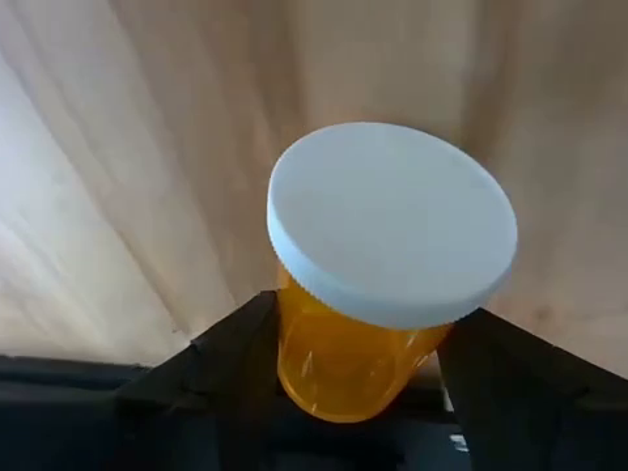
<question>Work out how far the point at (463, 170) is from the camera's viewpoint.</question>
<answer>The point at (463, 170) is at a depth of 8.7 cm.</answer>
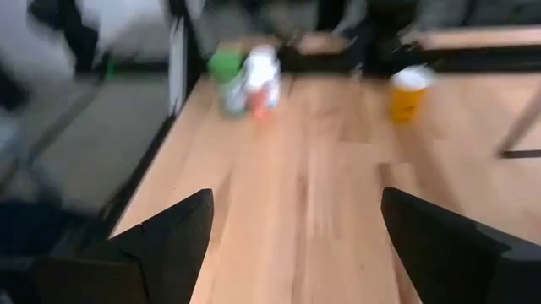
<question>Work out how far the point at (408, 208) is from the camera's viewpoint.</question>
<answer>The point at (408, 208) is at a depth of 8.7 cm.</answer>
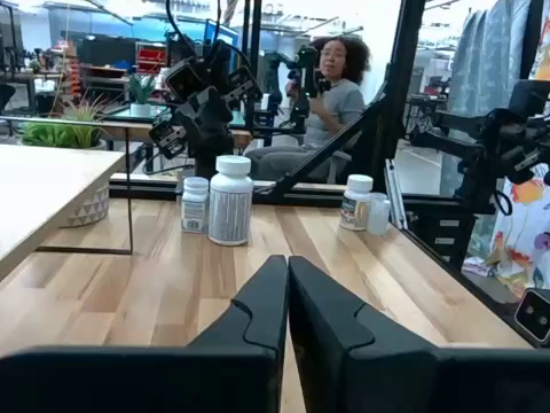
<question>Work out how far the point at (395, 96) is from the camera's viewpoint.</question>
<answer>The point at (395, 96) is at a depth of 74.3 cm.</answer>
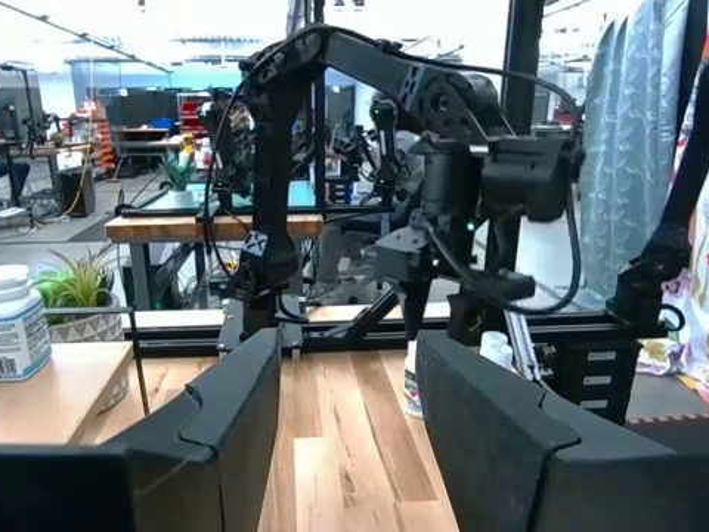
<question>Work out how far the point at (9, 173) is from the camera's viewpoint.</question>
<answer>The point at (9, 173) is at a depth of 456.5 cm.</answer>
